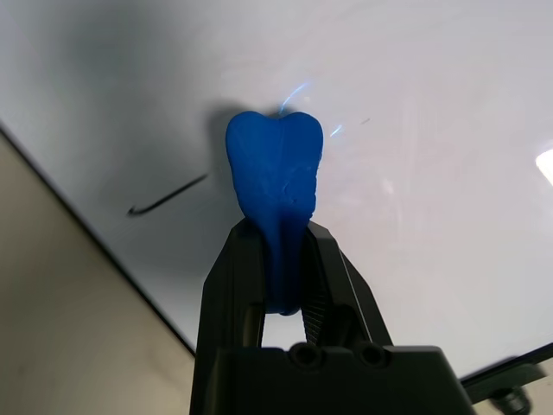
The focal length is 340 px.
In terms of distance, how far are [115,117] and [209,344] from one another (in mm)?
118

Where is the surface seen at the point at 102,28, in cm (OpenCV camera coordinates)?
(-6.8, -7.2, 13.5)

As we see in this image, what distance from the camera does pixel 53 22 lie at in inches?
5.25

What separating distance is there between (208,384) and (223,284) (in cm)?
3.1

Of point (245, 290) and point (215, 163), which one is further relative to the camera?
point (215, 163)

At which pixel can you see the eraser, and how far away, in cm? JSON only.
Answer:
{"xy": [275, 177], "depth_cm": 12.0}

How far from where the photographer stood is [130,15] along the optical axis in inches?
5.26

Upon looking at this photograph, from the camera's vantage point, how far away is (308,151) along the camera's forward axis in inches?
4.85

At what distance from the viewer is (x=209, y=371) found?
2.75 inches

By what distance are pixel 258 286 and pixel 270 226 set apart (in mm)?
29

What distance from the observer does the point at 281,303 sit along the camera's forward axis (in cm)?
12.0

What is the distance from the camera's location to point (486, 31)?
0.146m

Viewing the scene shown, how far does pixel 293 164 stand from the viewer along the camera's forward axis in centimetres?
12.2

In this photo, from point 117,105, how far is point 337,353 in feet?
0.452

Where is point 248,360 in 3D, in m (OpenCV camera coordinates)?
(-0.004, 0.029, 0.065)

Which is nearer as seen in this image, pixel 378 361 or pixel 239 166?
pixel 378 361

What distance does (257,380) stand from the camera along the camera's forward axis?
0.061 meters
